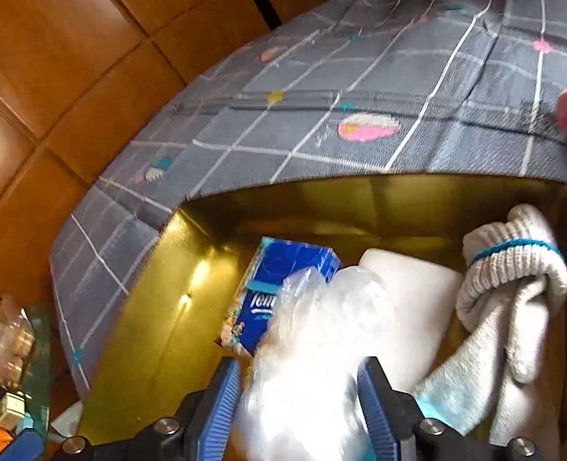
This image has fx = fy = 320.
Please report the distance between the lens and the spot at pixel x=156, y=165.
About 48.3 cm.
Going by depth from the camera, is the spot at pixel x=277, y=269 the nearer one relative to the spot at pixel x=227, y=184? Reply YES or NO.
YES
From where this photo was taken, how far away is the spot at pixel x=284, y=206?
Its depth is about 22.3 cm.
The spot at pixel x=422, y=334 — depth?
Approximately 13.1 cm.
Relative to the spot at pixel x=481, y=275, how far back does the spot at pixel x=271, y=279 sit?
Approximately 6.6 cm.
